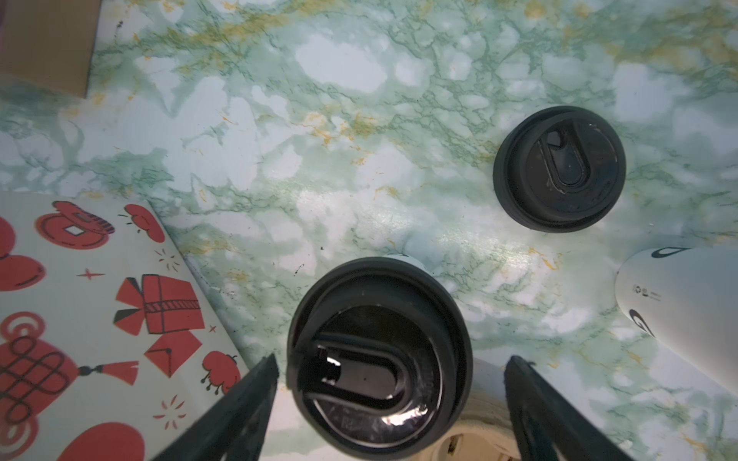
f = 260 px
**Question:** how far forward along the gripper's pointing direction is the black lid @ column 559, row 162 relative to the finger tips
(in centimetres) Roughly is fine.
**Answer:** Estimated 12 centimetres.

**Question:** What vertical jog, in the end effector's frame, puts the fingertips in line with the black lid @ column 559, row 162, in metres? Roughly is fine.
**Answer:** The TCP, moving up or down in the gripper's own frame to center on the black lid @ column 559, row 162, needs to go 0.04 metres up.

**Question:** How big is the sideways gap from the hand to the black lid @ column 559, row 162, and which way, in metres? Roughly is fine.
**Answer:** 0.12 metres to the right to line up with the black lid @ column 559, row 162.

